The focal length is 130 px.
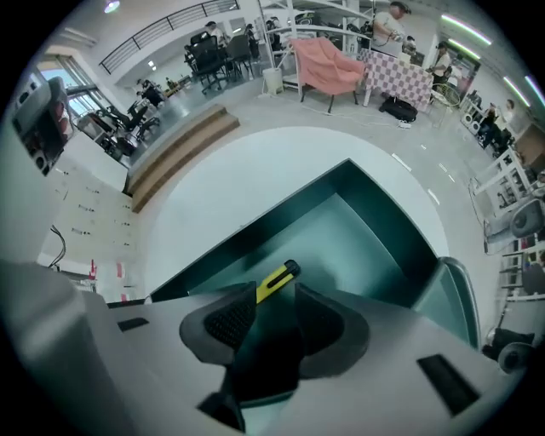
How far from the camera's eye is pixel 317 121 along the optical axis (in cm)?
128.5

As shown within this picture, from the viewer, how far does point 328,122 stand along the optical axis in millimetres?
1260

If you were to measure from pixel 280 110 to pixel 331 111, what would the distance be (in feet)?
2.25

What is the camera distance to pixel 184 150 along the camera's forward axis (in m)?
1.32

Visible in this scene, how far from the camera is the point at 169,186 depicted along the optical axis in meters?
1.31

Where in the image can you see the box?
(367, 230)

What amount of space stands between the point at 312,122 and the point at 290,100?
700mm

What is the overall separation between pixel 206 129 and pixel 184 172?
2.170ft

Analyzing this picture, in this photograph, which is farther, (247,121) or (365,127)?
(247,121)

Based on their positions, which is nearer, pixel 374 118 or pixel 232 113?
pixel 374 118

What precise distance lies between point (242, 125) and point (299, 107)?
819 millimetres

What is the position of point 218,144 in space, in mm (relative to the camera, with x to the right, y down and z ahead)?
(-721, -943, 1387)

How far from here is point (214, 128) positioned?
4.462 ft

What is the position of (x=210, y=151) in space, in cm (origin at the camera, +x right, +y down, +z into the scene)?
(-80.7, -84.8, 137.2)

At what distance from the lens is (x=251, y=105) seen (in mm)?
1622

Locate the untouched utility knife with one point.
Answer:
(278, 280)

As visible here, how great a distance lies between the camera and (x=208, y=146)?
139.1cm

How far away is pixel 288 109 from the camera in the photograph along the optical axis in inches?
56.81
